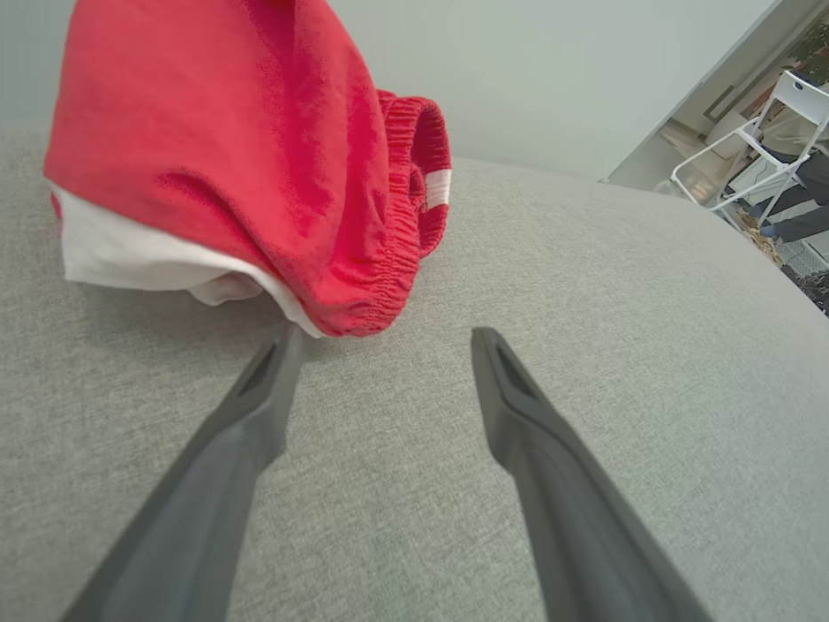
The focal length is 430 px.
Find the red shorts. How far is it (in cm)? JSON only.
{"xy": [246, 154], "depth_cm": 12.0}
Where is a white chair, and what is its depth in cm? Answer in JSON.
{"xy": [796, 96], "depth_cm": 200.9}
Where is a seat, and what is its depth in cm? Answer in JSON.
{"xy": [599, 383], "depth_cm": 23.1}
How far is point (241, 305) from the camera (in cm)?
17.2
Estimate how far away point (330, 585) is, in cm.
12.2
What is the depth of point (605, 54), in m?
0.70
